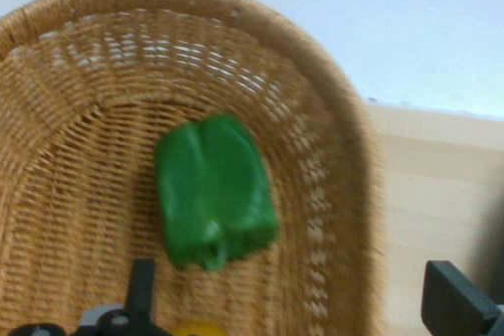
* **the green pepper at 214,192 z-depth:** 31.7 centimeters
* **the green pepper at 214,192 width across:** 5.9 centimeters
